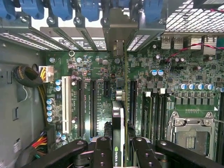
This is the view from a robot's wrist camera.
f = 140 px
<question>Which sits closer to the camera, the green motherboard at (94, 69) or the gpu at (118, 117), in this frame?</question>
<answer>The gpu</answer>
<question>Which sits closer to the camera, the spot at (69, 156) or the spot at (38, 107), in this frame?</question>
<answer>The spot at (69, 156)</answer>
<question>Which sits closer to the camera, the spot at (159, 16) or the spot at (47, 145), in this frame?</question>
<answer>The spot at (159, 16)</answer>
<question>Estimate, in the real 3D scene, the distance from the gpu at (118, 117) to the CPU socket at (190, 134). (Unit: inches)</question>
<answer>6.0 inches</answer>
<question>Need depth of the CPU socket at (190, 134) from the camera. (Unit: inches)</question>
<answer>8.6 inches</answer>
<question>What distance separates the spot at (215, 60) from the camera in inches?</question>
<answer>8.3 inches</answer>
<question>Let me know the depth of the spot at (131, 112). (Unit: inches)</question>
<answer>8.5 inches</answer>
